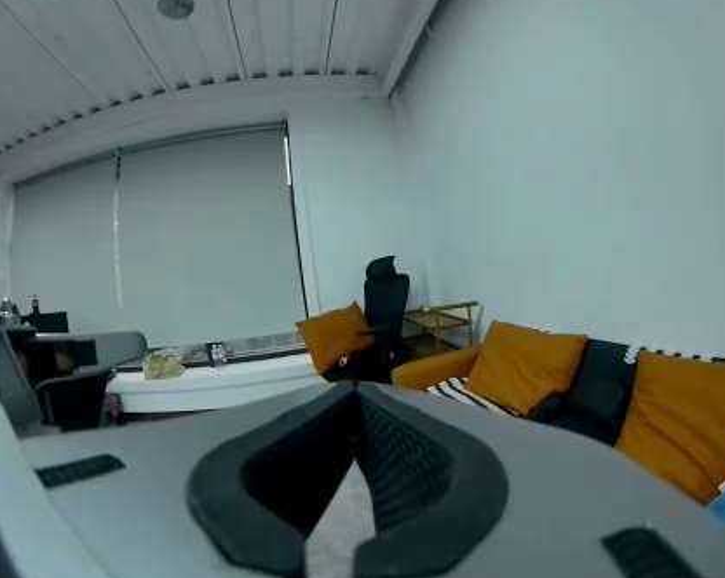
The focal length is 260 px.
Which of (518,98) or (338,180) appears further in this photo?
(338,180)

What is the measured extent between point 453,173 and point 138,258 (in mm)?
2688

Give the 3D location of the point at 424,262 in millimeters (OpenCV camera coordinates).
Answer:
(528, -226, 2201)

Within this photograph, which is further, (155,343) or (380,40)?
(155,343)

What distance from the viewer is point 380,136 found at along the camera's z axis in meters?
2.101

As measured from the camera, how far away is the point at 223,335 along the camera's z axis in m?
2.099

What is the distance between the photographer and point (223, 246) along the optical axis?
2060 mm

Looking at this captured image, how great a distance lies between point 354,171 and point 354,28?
3.766 ft

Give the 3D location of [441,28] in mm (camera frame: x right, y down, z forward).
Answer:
(552, -1730, 1232)

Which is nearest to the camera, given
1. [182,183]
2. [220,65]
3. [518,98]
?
[518,98]

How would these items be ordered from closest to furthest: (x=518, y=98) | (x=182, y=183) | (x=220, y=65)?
(x=518, y=98) → (x=220, y=65) → (x=182, y=183)

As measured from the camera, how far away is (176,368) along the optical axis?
190.6 centimetres

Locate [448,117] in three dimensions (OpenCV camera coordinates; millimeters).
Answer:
(584, -1128, 1482)

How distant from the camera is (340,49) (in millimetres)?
1613

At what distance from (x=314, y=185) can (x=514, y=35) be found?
169.8 cm

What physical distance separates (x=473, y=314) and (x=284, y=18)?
243.6 cm

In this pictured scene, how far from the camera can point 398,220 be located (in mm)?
2147

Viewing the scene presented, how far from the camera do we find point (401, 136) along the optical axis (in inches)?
83.04

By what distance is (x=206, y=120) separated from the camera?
1850 millimetres

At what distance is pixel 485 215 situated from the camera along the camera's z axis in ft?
4.566

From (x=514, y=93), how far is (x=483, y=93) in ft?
0.800

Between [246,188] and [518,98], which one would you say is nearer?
[518,98]

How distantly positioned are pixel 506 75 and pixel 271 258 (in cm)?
207.2
